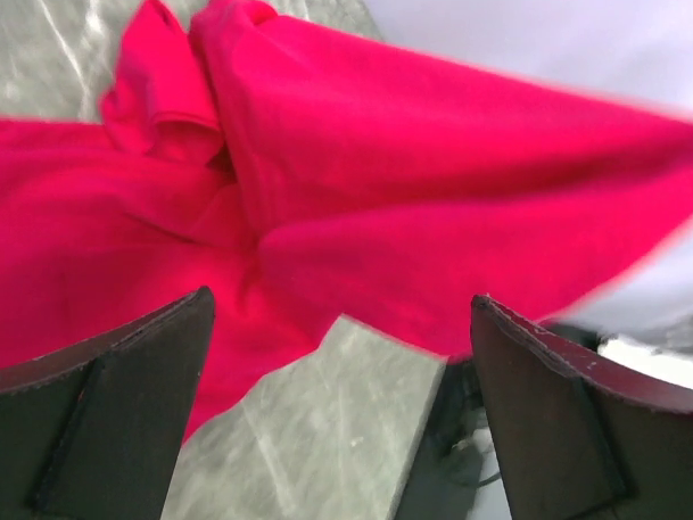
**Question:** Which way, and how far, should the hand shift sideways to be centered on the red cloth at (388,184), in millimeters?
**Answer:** right 19 mm

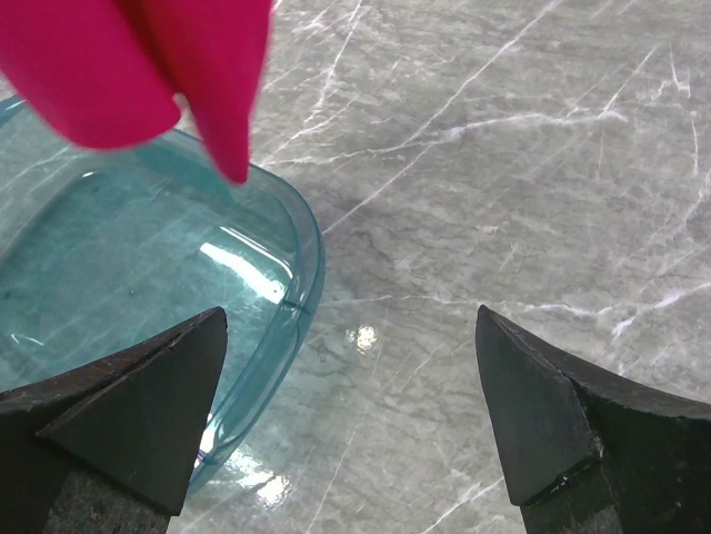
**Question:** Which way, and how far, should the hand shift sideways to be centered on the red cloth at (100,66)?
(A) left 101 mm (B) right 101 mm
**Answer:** A

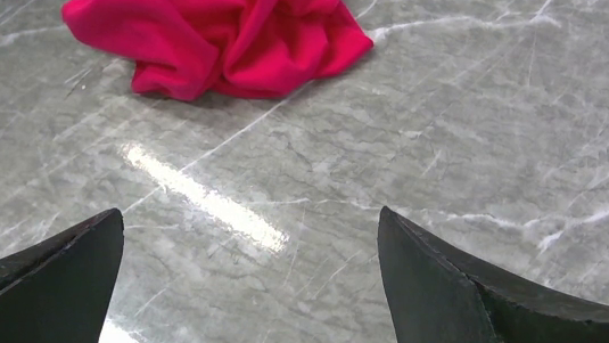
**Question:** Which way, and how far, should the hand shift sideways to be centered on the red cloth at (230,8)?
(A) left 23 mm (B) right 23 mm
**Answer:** A

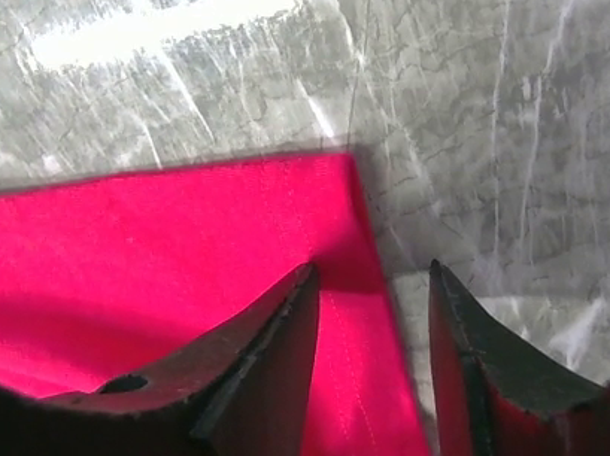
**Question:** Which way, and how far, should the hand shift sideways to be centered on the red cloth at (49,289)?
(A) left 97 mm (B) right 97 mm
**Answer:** A

